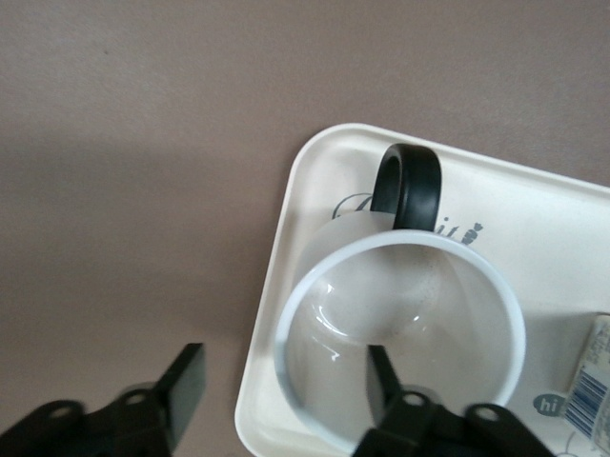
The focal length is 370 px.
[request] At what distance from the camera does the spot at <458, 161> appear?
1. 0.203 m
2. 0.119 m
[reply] 1
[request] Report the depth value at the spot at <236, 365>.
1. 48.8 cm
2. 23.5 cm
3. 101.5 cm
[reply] 2
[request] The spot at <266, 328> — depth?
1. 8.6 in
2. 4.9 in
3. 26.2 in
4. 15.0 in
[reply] 1
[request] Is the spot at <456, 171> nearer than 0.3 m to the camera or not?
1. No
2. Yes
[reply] 2
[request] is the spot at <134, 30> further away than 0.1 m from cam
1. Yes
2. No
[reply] 1
